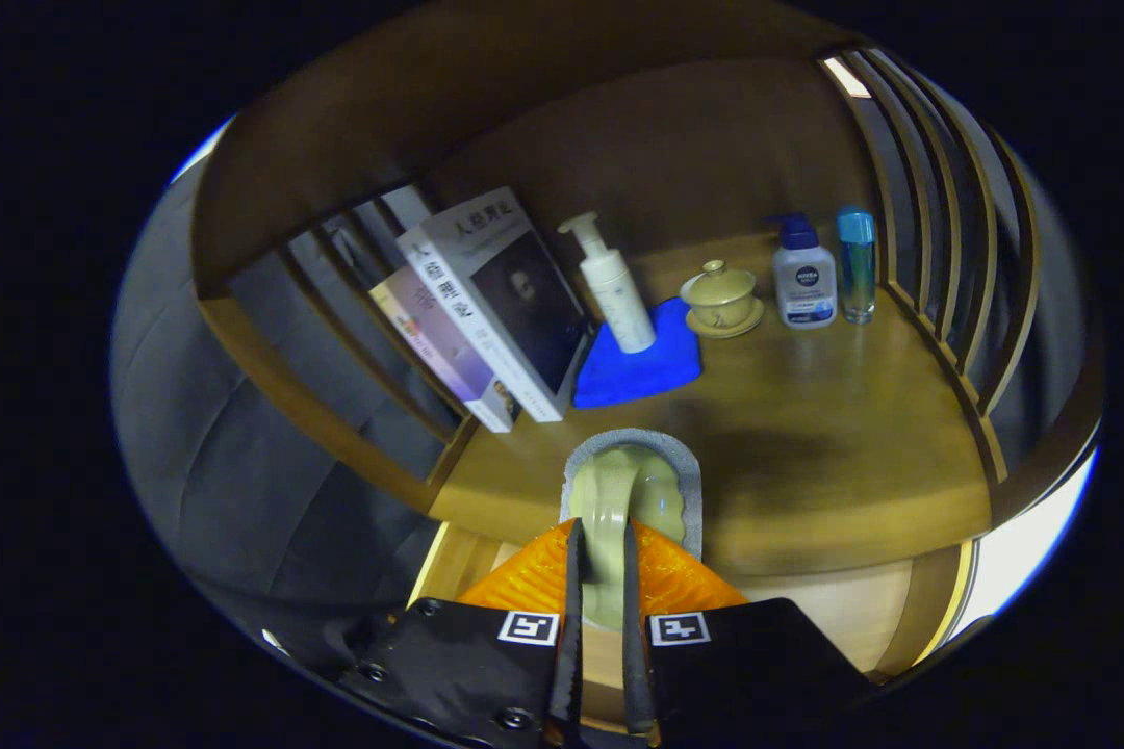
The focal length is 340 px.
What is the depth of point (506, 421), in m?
0.379
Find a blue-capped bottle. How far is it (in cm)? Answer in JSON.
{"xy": [854, 220], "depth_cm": 20.4}
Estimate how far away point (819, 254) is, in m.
0.250
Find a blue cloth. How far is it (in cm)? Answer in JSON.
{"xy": [623, 378], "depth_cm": 34.8}
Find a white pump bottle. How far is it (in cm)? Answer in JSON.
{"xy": [605, 272], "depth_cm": 31.8}
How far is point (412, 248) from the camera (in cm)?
22.4
